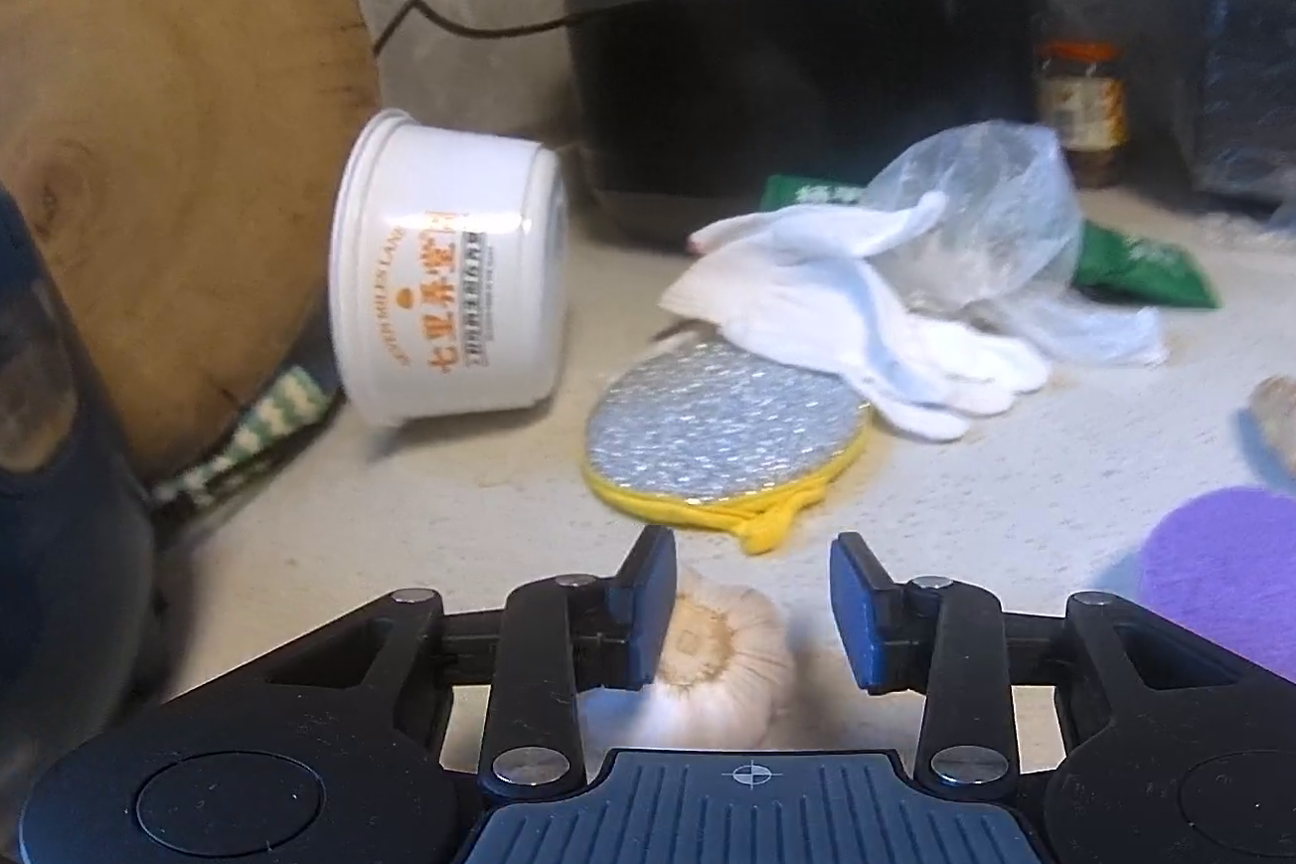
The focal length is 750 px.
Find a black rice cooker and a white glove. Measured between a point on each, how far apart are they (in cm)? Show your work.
Black rice cooker: pixel (787, 30), depth: about 36.6 cm
White glove: pixel (787, 285), depth: about 33.1 cm
Gap across the image: about 14.3 cm
Depth gap = 36.6 - 33.1 = 3.5 cm
Distance = sqrt(gap across the image^2 + depth gap^2) = sqrt(14.3^2 + 3.5^2) = 14.7 cm
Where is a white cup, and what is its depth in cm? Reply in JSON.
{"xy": [445, 281], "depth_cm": 25.4}
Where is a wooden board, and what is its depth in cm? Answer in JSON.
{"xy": [163, 70], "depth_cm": 26.1}
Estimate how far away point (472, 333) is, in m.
0.26
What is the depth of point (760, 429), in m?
0.27
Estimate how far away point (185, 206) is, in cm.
27.4
